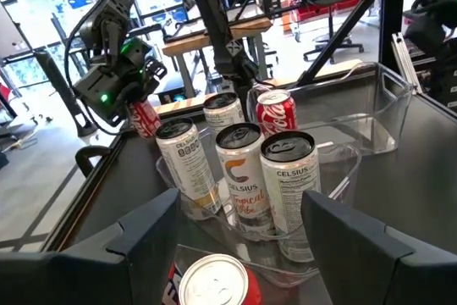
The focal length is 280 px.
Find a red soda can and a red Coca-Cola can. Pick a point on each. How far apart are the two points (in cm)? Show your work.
Red soda can: at (219, 282), depth ≈ 20.8 cm
Red Coca-Cola can: at (276, 107), depth ≈ 44.1 cm
Gap across the image ≈ 19.7 cm
Depth gap = 44.1 − 20.8 = 23.3 cm
Straight-line distance = √(gap across the image² + depth gap²) = √(19.7² + 23.3²) = 30.5 cm
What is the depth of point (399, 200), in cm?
38.2
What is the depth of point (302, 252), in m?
0.322
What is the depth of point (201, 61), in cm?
353.4
